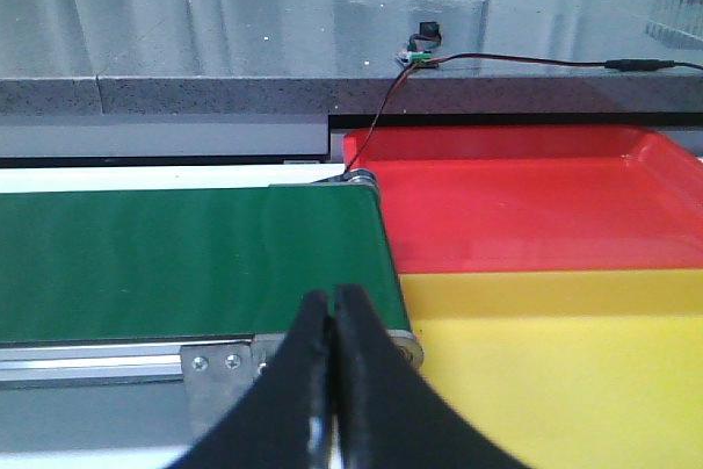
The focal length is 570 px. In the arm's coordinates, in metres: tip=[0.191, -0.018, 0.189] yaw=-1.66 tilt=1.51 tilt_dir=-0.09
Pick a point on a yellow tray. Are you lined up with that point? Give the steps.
Yellow tray: at (575, 367)
Going straight down, the gripper lands: below the picture
Gap right in the picture ≈ 0.138 m
Gap up in the picture ≈ 0.175 m
Picture right, in the arm's axes = (cos(yaw), sin(yaw)) = (cos(-1.66), sin(-1.66)) = (-0.089, -0.996)
Picture up, in the arm's axes = (-sin(yaw), cos(yaw)) = (0.996, -0.089)
Move = gap right * picture right + gap up * picture up = 0.138 * (-0.089, -0.996) + 0.175 * (0.996, -0.089) = (0.162, -0.153) m
Goal = tip + move = (0.191, -0.018) + (0.162, -0.153) = (0.353, -0.171) m
Length of the move = sqrt(0.162^2 + (-0.153)^2) = 0.223 m
Lined up (within 0.02 m)? 0.223 >= 0.02, so no
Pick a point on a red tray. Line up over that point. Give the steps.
Red tray: at (479, 199)
Going straight down, the gripper lands: below the picture
Gap right in the picture ≈ 0.130 m
Gap up in the picture ≈ 0.386 m
Picture right, in the arm's axes = (cos(yaw), sin(yaw)) = (cos(-1.66), sin(-1.66)) = (-0.089, -0.996)
Picture up, in the arm's axes = (-sin(yaw), cos(yaw)) = (0.996, -0.089)
Move = gap right * picture right + gap up * picture up = 0.130 * (-0.089, -0.996) + 0.386 * (0.996, -0.089) = (0.373, -0.164) m
Goal = tip + move = (0.191, -0.018) + (0.373, -0.164) = (0.564, -0.182) m
Length of the move = sqrt(0.373^2 + (-0.164)^2) = 0.407 m
Lined up to begin with (within 0.02 m)? 0.407 >= 0.02, so no
